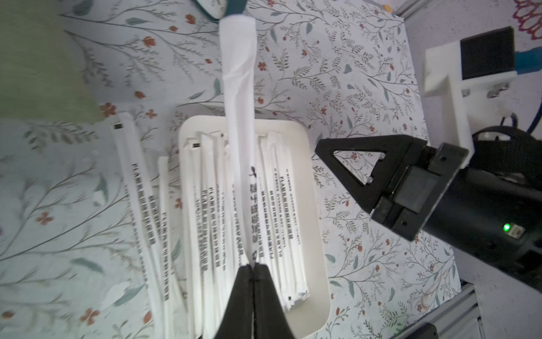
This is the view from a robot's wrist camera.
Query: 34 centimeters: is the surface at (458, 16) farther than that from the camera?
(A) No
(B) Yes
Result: (B) Yes
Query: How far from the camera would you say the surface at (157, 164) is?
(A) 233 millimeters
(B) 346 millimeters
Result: (A) 233 millimeters
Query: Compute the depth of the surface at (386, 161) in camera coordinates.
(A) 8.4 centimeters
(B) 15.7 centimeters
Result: (B) 15.7 centimeters
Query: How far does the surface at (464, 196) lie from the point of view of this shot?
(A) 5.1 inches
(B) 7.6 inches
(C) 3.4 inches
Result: (A) 5.1 inches
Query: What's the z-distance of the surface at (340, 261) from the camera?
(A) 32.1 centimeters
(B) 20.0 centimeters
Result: (A) 32.1 centimeters
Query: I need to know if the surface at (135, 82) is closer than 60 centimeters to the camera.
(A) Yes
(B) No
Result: (A) Yes
